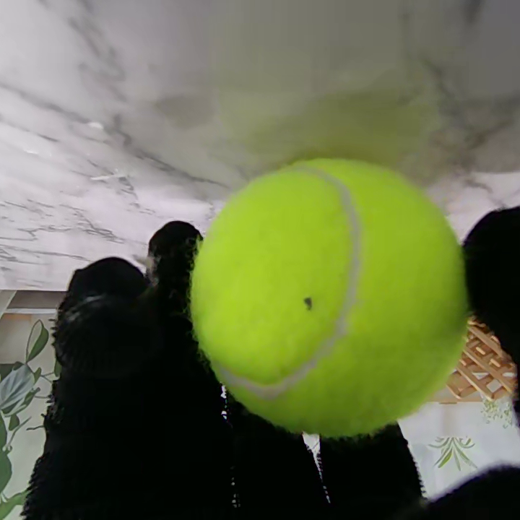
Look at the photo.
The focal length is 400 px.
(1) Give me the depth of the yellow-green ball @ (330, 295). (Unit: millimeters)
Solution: 69
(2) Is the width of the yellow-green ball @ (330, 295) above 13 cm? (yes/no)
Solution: no
